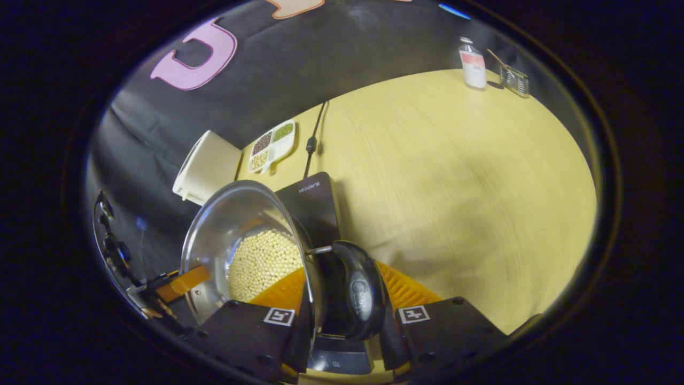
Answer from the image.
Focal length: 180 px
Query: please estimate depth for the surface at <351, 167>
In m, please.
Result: 0.292 meters
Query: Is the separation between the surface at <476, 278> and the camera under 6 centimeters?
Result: no
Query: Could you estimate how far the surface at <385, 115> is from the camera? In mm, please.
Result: 314 millimeters
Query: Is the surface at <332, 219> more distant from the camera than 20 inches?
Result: no
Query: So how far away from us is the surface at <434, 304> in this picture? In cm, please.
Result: 6.1 centimeters
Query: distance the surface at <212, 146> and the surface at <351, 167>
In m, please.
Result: 0.413 meters
